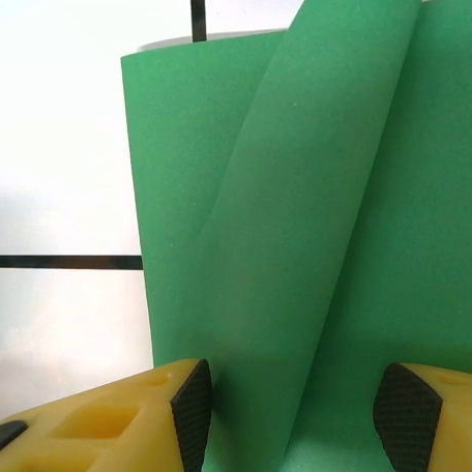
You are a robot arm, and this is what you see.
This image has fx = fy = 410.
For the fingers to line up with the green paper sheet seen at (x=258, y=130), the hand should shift 0.01 meters to the left.
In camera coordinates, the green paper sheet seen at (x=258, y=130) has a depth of 0.08 meters.
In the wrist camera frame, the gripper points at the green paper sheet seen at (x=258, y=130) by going up.
